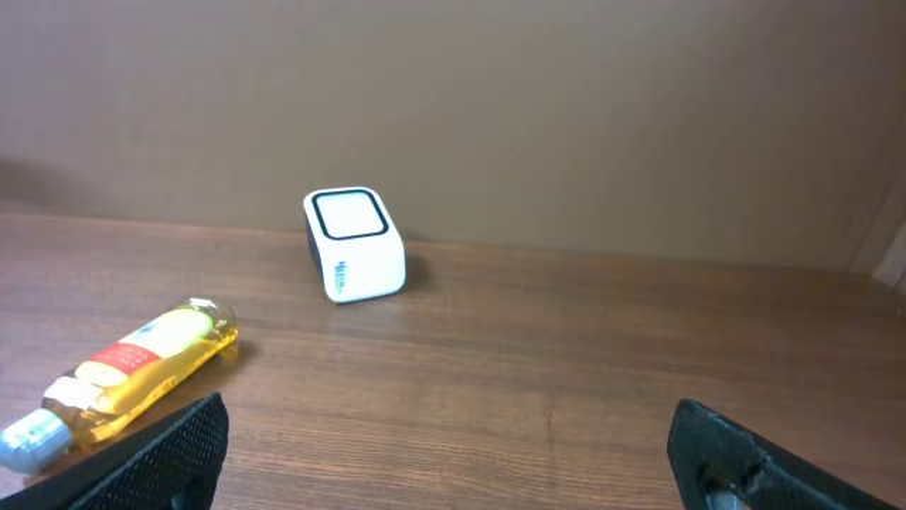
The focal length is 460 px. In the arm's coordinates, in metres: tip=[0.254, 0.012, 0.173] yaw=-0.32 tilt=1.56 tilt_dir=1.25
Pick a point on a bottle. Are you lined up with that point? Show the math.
Bottle: at (102, 394)
Spot straight below the gripper: below the image
Offset right in the image ≈ -0.221 m
Offset up in the image ≈ 0.159 m
Image right, in the arm's axes = (cos(yaw), sin(yaw)) = (cos(-0.32), sin(-0.32)) = (0.949, -0.315)
Image up, in the arm's axes = (-sin(yaw), cos(yaw)) = (0.315, 0.949)
Move = offset right × image right + offset up × image up = -0.221 × (0.949, -0.315) + 0.159 × (0.315, 0.949) = (-0.160, 0.221) m
Target = tip + move = (0.254, 0.012) + (-0.160, 0.221) = (0.094, 0.233) m
Distance to move = √((-0.160)² + 0.221²) = 0.273 m
Lined up (within 0.02 m)? 0.273 ≥ 0.02, so no
